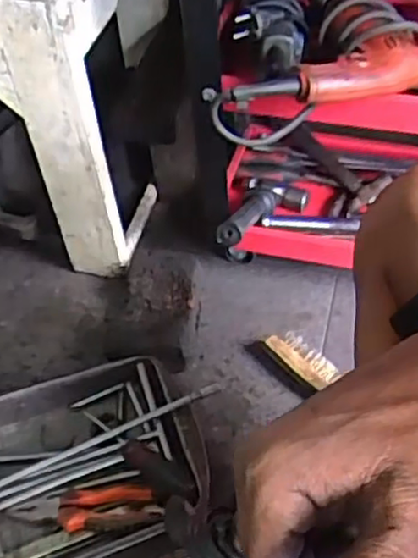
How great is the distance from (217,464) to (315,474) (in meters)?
0.595

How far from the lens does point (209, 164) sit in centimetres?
110.9

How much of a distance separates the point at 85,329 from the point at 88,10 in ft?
1.370

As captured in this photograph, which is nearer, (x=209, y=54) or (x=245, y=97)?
(x=245, y=97)

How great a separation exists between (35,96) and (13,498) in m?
0.469

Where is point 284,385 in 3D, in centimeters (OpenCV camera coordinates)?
(10.1, 14.3, 89.6)

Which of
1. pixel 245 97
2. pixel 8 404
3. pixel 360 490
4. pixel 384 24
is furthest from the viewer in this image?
pixel 8 404

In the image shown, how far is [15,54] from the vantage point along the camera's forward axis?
79.4 centimetres

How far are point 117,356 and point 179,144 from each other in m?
0.372

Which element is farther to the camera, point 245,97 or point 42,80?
point 42,80

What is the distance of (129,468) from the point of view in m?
0.802

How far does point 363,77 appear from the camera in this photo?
71.3cm

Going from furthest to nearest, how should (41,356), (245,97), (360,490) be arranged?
(41,356), (245,97), (360,490)

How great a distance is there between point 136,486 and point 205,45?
1.846 ft

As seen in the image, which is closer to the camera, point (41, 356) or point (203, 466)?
point (203, 466)

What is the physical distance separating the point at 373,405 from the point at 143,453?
563 millimetres

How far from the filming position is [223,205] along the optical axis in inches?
45.26

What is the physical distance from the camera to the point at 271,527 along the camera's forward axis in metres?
0.246

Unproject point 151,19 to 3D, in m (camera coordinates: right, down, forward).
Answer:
(-0.087, -0.402, 1.100)

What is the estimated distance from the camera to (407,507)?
0.231 m

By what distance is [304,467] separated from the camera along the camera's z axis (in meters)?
0.248

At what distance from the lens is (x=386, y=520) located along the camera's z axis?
0.749 ft

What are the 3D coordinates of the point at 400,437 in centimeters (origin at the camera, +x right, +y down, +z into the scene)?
(7.4, 6.1, 25.3)
